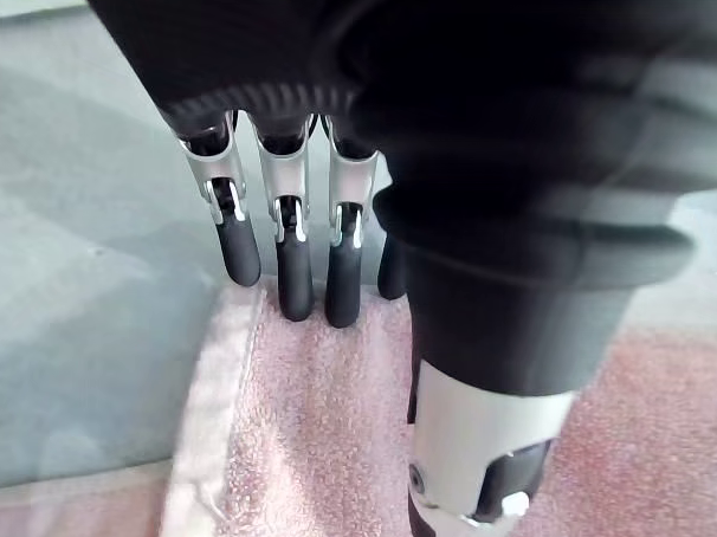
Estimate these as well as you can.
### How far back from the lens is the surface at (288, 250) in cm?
12.9cm

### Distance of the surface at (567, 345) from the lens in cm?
5.3cm

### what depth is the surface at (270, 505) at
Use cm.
11.6cm

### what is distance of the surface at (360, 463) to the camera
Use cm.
12.3cm

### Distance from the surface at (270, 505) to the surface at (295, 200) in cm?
10.3cm

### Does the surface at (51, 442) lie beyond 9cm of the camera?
Yes

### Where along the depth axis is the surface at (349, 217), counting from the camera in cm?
12.4cm

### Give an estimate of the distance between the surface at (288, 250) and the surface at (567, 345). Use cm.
9.7cm

